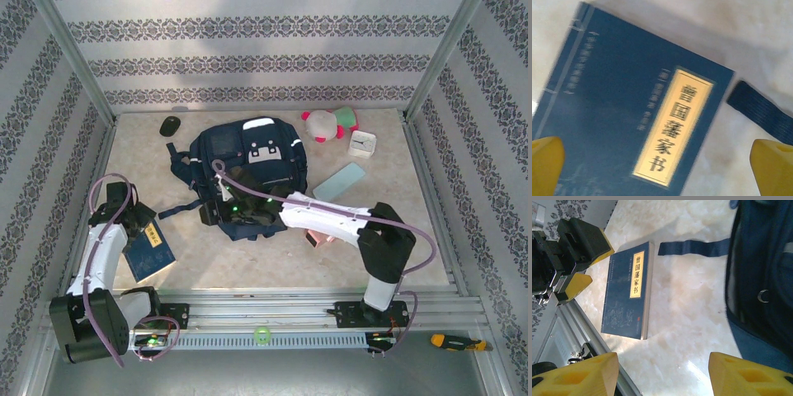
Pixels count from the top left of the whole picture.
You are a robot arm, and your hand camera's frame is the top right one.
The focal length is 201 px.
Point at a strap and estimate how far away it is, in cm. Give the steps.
Location: (770, 117)
Edge pixels: (768, 132), (783, 112)
Apparent size = √((783 − 768)² + (132 − 112)²) = 25 px
Physical size ≈ 2.4 cm
Depth = focal length × physical size ÷ apparent size = 201 × 2.4 ÷ 25 = 19.3 cm
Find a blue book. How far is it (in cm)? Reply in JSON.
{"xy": [628, 119], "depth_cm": 15.5}
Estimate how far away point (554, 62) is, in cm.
15.3
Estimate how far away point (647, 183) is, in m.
0.161
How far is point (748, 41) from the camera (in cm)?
18.0
